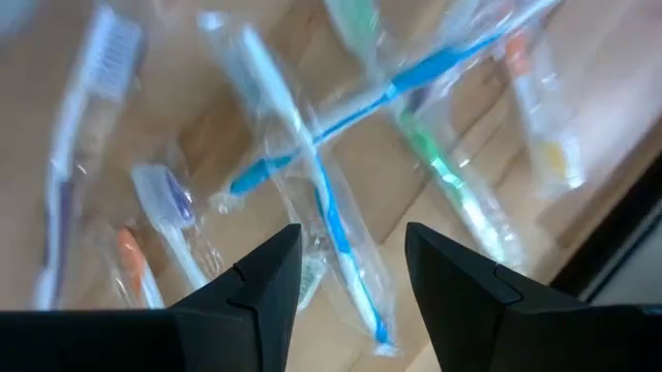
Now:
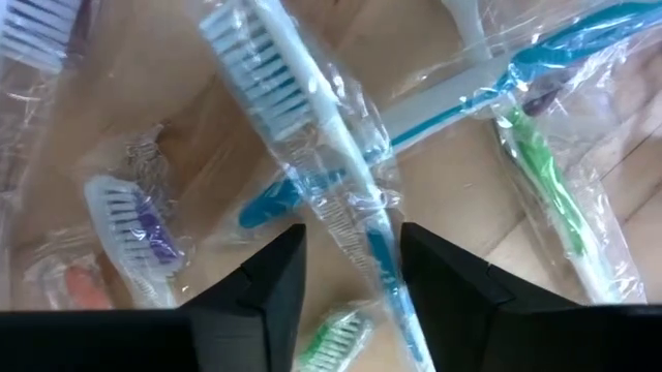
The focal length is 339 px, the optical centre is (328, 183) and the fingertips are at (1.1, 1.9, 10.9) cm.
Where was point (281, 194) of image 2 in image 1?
[259, 170]
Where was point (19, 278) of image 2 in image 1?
[83, 241]
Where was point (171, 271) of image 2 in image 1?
[187, 225]
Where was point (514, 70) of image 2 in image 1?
[394, 88]
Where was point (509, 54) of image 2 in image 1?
[389, 79]
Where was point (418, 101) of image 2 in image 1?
[340, 108]
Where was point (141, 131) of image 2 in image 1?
[168, 134]
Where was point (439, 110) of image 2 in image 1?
[354, 111]
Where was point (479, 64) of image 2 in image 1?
[373, 85]
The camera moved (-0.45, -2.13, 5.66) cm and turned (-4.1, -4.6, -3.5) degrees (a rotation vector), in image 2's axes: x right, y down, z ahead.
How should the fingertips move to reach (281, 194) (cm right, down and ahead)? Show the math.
In image 1: (259, 170)
Lens distortion: small
Corrected for the turn = (259, 170) rotated by (4.1, 4.6, 3.5) degrees = (288, 143)
Shift in y = 143 − 194 = -51 px
Pixels from centre = 143 − 183 = -40 px
Depth = (focal length × move down − pixels from centre × move ahead) / shift = (339 × (-2.13) − (-40) × 5.66) / (-51) = (-722.07 − (-226.4)) / (-51) = -495.67 / (-51) = 9.7 cm
Right of the camera = (x − centre x) × depth / focal length = (281 − 328) × 9.7 / 339 = -1.3 cm
Down from the camera = (y − centre y) × depth / focal length = (194 − 183) × 9.7 / 339 = 0.3 cm
From the fingertips = (right, down, depth) − fingertips = (-1.3, 0.3, 9.7) − (1.1, 1.9, 10.9) = (-2.4, -1.6, -1.2) cm
Between the fingers? no
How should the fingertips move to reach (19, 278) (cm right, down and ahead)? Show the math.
In image 1: (83, 241)
Lens distortion: small
Corrected for the turn = (83, 241) rotated by (4.1, 4.6, 3.5) degrees = (122, 201)
Shift in x = 122 − 19 = 103 px
Pixels from centre = 122 − 328 = -206 px
Depth = (focal length × move right − pixels from centre × move ahead) / shift = (339 × (-0.45) − (-206) × 5.66) / 103 = (-152.55 − (-1165.96)) / 103 = 1013.41 / 103 = 9.8 cm
Right of the camera ≈ -9.1 cm
Down from the camera ≈ 2.8 cm
From the fingertips = (right, down, depth) − fingertips = (-9.1, 2.8, 9.8) − (1.1, 1.9, 10.9) = (-10.2, 0.9, -1.1) cm
Between the fingers? no
